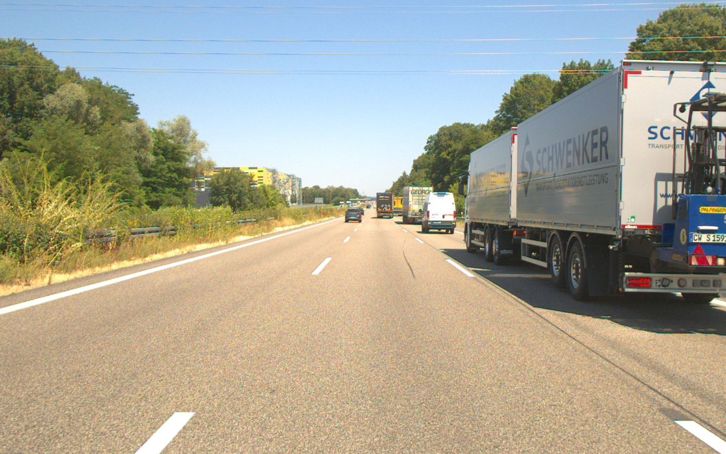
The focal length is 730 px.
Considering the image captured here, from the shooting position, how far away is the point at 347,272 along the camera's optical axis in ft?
59.2

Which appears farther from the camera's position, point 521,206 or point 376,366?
point 521,206

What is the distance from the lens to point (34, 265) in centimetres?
1596

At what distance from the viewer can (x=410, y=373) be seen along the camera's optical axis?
690 centimetres

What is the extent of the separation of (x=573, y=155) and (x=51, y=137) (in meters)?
67.9

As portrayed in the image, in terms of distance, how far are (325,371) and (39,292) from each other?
27.1ft

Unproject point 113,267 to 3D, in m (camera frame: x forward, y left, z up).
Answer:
(18.50, 6.18, -0.95)

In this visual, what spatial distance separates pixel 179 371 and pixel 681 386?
459cm

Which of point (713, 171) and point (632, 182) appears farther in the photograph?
point (632, 182)

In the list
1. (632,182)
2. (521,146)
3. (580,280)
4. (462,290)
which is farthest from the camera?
(521,146)

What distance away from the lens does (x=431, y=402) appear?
19.7 feet

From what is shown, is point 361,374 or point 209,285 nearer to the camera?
point 361,374

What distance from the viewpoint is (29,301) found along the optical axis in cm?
1186

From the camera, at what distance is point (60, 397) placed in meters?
6.06

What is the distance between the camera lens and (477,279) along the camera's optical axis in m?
16.3

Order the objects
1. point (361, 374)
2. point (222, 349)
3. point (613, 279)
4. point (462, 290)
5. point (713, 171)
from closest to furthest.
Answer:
point (361, 374) < point (222, 349) < point (713, 171) < point (613, 279) < point (462, 290)

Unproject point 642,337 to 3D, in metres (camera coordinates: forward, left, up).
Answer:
(9.01, -3.47, -1.31)

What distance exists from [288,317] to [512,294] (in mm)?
4844

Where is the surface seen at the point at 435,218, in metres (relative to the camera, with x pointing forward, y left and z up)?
(47.56, -4.70, 0.53)

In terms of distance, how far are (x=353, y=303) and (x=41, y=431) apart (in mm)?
7110

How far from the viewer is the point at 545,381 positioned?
6.74 meters

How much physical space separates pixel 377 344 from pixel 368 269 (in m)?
10.4

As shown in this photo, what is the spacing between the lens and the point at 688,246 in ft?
30.2
